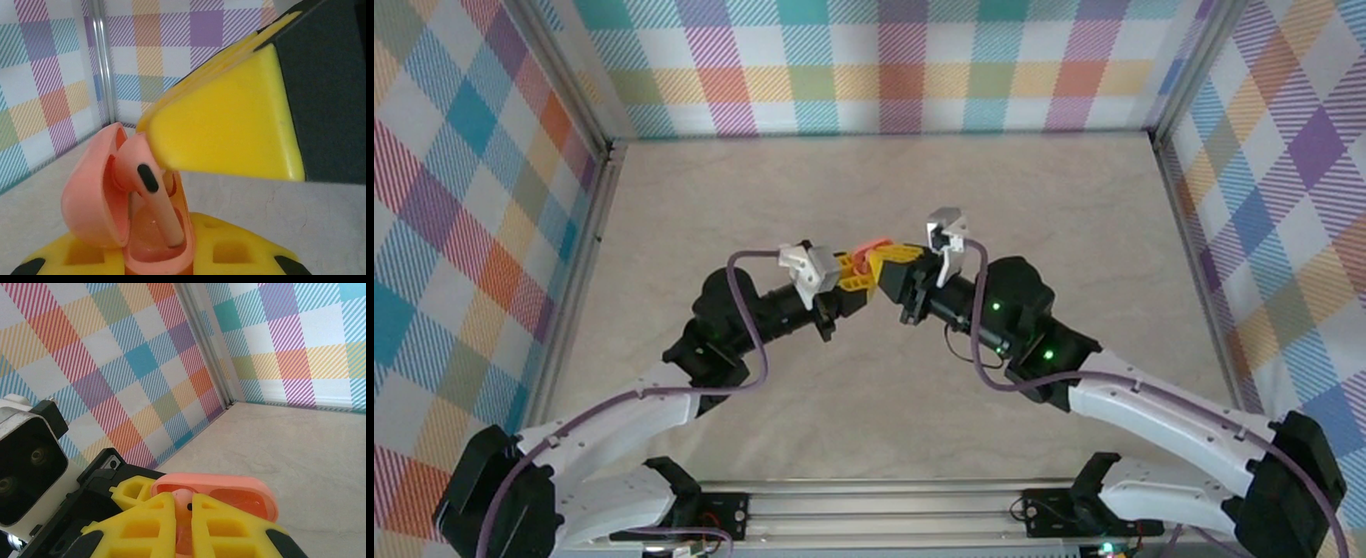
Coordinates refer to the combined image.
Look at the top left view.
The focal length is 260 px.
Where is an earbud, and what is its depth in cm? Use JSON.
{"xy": [140, 170], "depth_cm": 6.8}
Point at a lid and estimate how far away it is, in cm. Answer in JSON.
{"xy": [97, 203], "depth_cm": 5.8}
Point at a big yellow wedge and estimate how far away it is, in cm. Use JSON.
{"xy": [226, 130], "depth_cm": 6.4}
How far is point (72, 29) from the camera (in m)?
0.73
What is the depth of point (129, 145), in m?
0.07
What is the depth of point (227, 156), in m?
0.07
